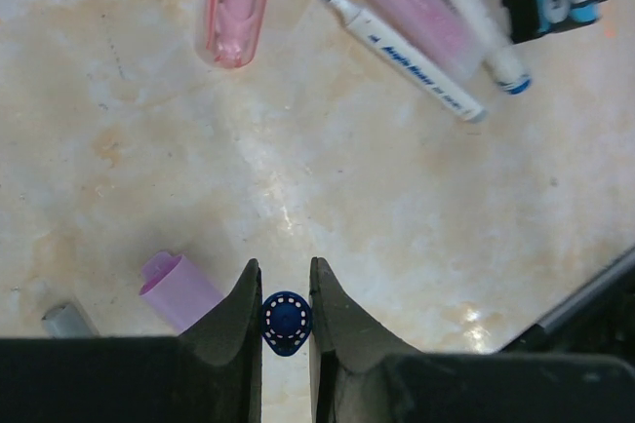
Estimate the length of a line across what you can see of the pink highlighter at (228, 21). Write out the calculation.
Physical size ≈ 2.1 cm
Edges: (207, 20), (261, 25)
Apparent size = √((261 - 207)² + (25 - 20)²) = 54 px
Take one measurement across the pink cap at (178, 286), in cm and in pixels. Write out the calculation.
Physical size ≈ 2.3 cm
Edges: (156, 309), (197, 268)
Apparent size = √((197 - 156)² + (309 - 268)²) = 58 px
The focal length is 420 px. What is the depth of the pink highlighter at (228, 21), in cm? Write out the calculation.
Distance = focal length × physical size / apparent size = 420 × 2.1 / 54 = 16.3 cm
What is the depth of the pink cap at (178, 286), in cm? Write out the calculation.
Distance = focal length × physical size / apparent size = 420 × 2.3 / 58 = 16.7 cm
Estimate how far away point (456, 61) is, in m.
0.214
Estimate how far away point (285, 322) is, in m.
0.114
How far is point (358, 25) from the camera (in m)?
0.194
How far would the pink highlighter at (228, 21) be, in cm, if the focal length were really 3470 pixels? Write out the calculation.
Distance = focal length × physical size / apparent size = 3470 × 2.1 / 54 = 134.9 cm
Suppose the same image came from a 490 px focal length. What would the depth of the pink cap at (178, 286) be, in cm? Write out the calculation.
Distance = focal length × physical size / apparent size = 490 × 2.3 / 58 = 19.4 cm
